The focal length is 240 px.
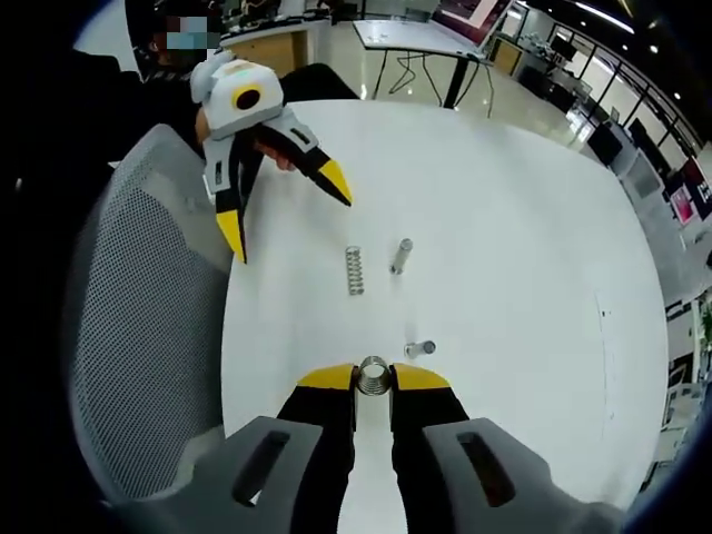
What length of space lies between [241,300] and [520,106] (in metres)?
3.408

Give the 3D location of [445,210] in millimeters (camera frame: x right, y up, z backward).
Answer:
(111, 72, -302)

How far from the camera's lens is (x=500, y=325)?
9.42 inches

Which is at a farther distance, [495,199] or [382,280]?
[495,199]

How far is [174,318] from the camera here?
0.191 m

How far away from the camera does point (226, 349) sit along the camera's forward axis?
8.43 inches

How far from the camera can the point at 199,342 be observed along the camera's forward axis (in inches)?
8.73

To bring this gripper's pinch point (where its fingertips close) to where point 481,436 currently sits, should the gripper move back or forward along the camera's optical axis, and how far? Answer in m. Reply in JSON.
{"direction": "back", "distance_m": 0.080}

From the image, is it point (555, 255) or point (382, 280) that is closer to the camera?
point (382, 280)

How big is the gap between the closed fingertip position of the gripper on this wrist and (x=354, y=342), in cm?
10.4

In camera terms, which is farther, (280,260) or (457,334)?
(280,260)

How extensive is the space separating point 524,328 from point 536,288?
6.5cm

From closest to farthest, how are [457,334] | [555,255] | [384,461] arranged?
[384,461], [457,334], [555,255]

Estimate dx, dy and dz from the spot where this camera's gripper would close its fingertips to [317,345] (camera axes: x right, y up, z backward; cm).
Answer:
(-5.0, -2.0, -9.8)

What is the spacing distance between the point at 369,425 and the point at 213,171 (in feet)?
0.935

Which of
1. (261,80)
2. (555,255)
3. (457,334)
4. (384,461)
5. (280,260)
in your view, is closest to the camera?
(261,80)

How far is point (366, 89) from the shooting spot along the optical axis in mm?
1603

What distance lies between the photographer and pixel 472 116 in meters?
0.426

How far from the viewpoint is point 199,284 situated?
236 millimetres

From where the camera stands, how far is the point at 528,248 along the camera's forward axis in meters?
0.287

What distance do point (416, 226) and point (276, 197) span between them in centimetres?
19.1

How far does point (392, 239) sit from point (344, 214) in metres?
0.068

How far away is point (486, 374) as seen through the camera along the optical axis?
215 millimetres

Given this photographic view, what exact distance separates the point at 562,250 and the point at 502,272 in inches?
6.27

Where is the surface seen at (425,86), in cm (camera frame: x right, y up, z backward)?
(58.1, 167.3, -170.5)

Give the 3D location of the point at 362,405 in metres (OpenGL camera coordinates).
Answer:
(-0.002, -0.138, -0.200)

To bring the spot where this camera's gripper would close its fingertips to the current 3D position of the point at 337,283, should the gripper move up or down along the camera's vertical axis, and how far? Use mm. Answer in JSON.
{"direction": "up", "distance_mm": 41}
